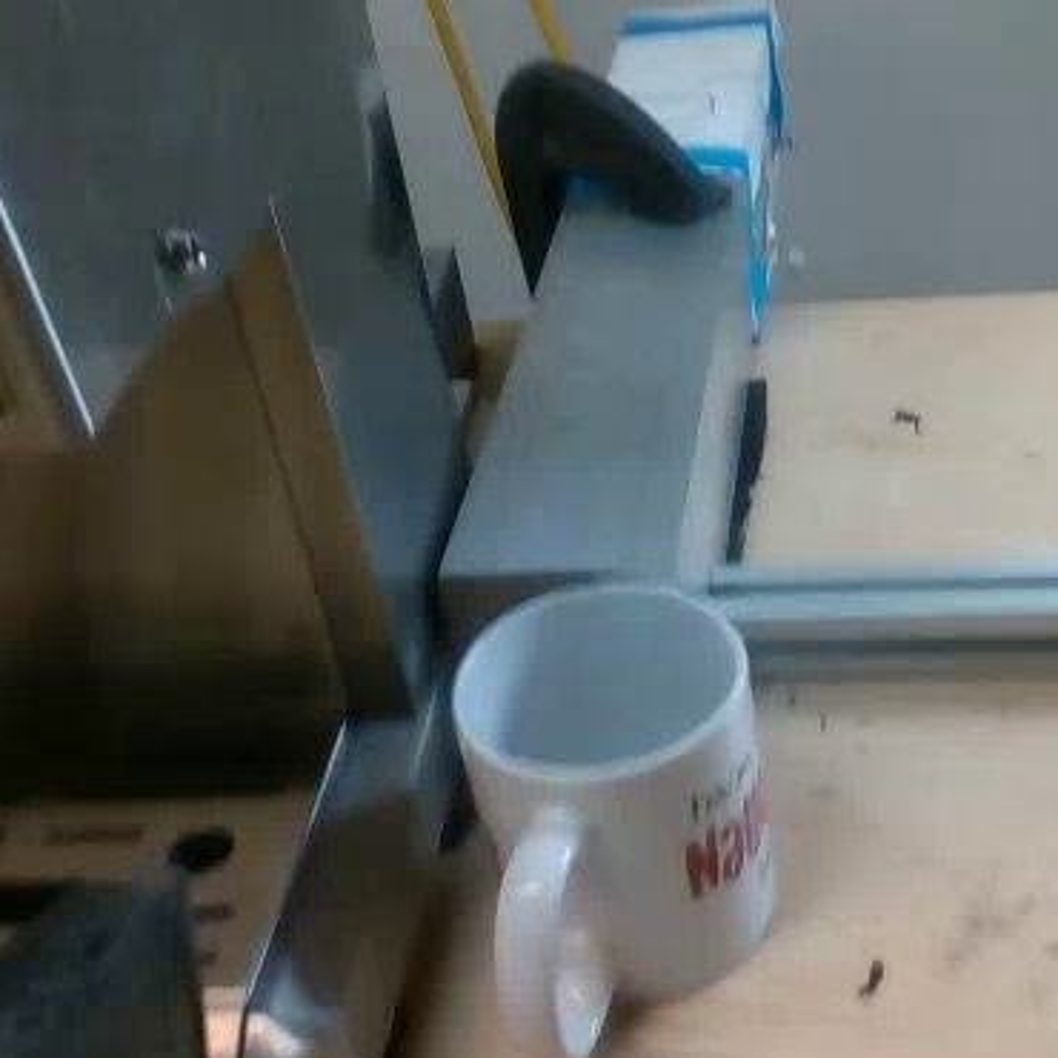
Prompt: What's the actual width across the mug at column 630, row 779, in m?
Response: The mug at column 630, row 779: about 0.076 m.

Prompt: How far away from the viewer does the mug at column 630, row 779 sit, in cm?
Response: 44.0 cm from the camera.

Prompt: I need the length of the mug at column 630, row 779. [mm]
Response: It measures roughly 118 mm.

